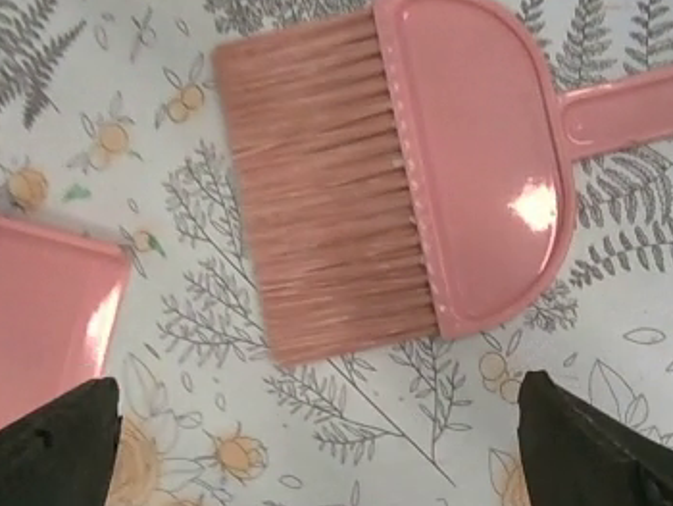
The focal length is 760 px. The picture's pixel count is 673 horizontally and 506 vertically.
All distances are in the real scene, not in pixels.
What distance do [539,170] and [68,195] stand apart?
182 millimetres

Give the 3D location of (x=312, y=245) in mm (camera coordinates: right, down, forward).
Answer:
(-9, -2, 272)

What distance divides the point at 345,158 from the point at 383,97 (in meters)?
0.025

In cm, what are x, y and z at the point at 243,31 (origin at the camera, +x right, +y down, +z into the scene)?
(-3.5, -8.3, 28.8)

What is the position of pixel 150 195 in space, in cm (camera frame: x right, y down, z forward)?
(-7.2, -2.2, 29.4)

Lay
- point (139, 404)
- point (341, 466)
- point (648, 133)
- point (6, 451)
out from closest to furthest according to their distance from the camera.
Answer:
point (6, 451)
point (648, 133)
point (341, 466)
point (139, 404)

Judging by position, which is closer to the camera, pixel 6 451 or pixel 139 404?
pixel 6 451

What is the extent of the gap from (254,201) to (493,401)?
11.1 cm

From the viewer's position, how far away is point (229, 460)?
279mm

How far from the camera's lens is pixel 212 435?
0.922 feet

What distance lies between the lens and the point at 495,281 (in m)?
0.253

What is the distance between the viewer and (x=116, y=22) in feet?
0.991

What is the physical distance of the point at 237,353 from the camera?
0.281m

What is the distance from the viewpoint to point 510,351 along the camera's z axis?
255 millimetres

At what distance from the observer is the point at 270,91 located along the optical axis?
0.911 feet

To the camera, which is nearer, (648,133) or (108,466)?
(108,466)

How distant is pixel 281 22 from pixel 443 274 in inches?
4.41

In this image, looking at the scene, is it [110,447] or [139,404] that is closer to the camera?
[110,447]

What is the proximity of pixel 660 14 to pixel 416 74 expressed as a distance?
8.0 centimetres

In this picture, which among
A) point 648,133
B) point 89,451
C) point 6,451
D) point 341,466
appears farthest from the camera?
point 341,466

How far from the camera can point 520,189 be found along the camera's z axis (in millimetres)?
253

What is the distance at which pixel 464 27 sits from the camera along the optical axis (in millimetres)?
260

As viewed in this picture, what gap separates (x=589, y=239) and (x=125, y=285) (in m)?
0.172
